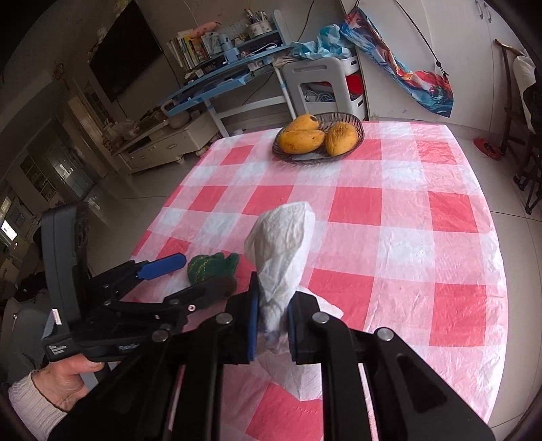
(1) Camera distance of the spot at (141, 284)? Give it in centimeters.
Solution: 24.7 cm
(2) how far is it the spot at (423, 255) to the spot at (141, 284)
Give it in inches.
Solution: 13.3 in
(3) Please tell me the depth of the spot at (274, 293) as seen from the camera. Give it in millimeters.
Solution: 88 mm
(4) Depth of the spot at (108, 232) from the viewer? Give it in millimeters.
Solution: 1512 mm
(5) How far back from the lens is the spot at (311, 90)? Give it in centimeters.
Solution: 92.7 cm
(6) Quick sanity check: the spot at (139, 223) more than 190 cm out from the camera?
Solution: no
